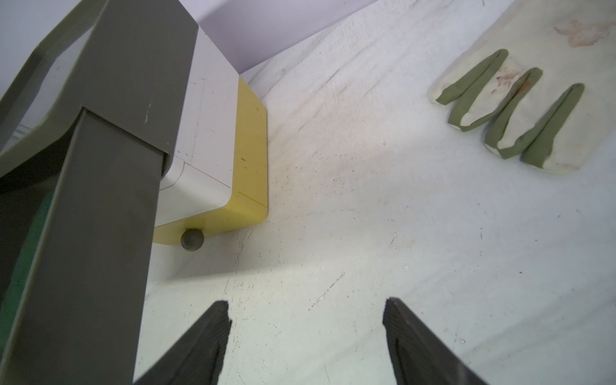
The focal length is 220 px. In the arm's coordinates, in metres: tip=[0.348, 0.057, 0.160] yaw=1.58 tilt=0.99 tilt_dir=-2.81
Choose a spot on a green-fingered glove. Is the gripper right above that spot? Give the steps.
Green-fingered glove: pixel (520, 106)
Going straight down, the gripper lands at: (368, 306)
Gap right in the image ≈ 0.164 m
Gap up in the image ≈ 0.161 m
Image right, in the arm's axes = (cos(yaw), sin(yaw)) = (cos(1.58), sin(1.58)) = (-0.009, 1.000)
Image up, in the arm's axes = (-sin(yaw), cos(yaw)) = (-1.000, -0.009)
Move = gap right × image right + gap up × image up = 0.164 × (-0.009, 1.000) + 0.161 × (-1.000, -0.009) = (-0.162, 0.163) m
New position = tip + move = (0.348, 0.057) + (-0.162, 0.163) = (0.186, 0.220) m
Length of the move = √((-0.162)² + 0.163²) = 0.230 m
Lined up (within 0.02 m)? 0.230 ≥ 0.02, so no
